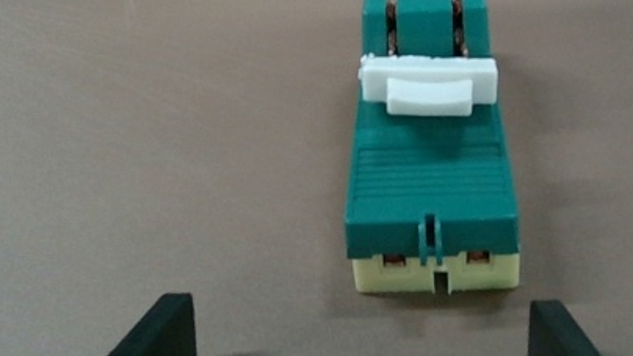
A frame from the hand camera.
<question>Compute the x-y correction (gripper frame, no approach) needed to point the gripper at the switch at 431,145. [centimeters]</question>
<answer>Right by 1.9 cm and up by 5.0 cm</answer>
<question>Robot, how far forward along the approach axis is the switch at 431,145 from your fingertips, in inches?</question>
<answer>0.4 in</answer>
